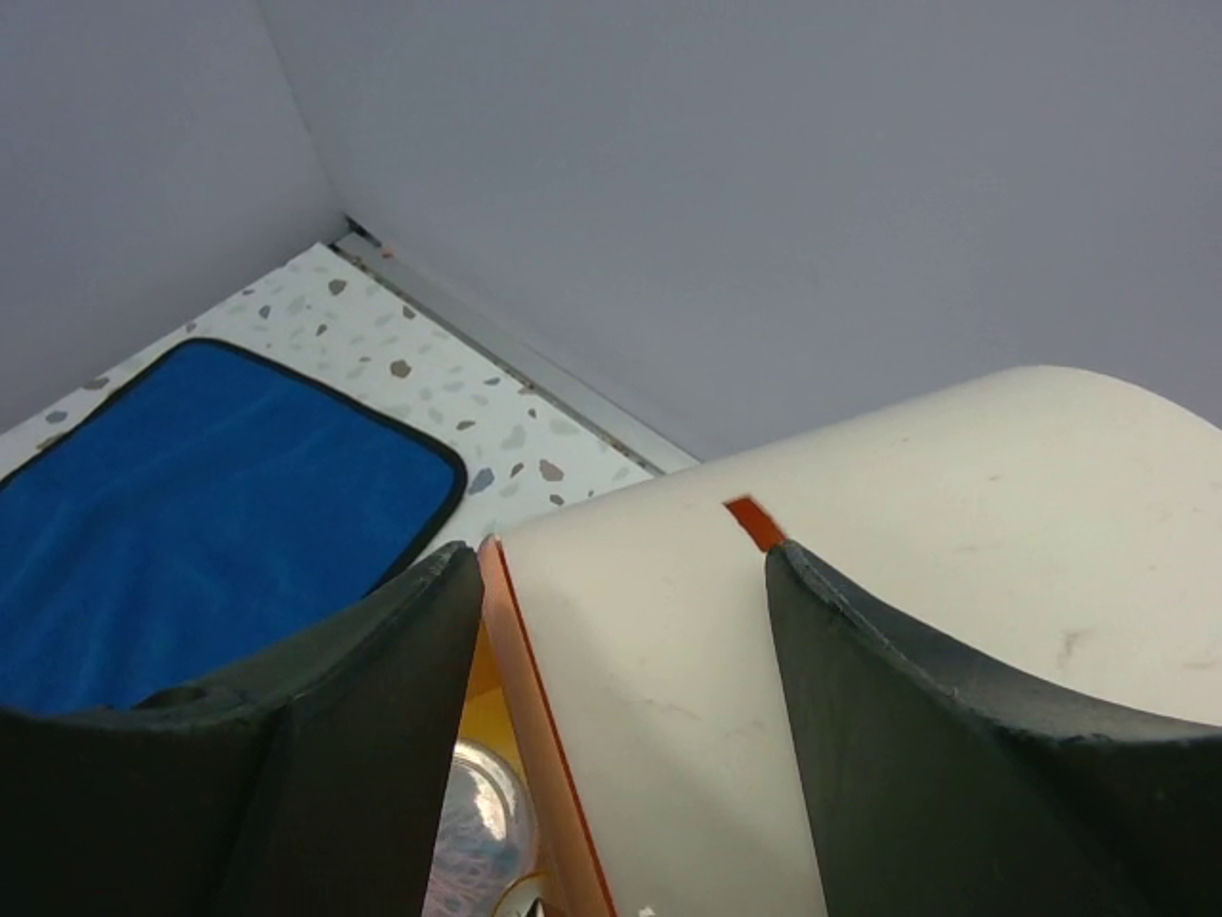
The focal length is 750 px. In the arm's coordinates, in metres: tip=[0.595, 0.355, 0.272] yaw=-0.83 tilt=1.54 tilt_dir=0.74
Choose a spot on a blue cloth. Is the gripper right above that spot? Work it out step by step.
Blue cloth: pixel (231, 501)
Going straight down, the gripper lands at: (620, 568)
Offset right in the picture: about -0.266 m
Offset up in the picture: about 0.198 m
Picture right, in the arm's axes = (cos(yaw), sin(yaw)) = (cos(-0.83), sin(-0.83)) = (0.675, -0.738)
Picture up, in the arm's axes = (-sin(yaw), cos(yaw)) = (0.738, 0.675)
Move = offset right * picture right + offset up * picture up = -0.266 * (0.675, -0.738) + 0.198 * (0.738, 0.675) = (-0.033, 0.330) m
Target = tip + move = (0.595, 0.355) + (-0.033, 0.330) = (0.562, 0.685) m
Length of the move = sqrt((-0.033)^2 + 0.330^2) = 0.332 m
Lined up (within 0.02 m)? 0.332 >= 0.02, so no
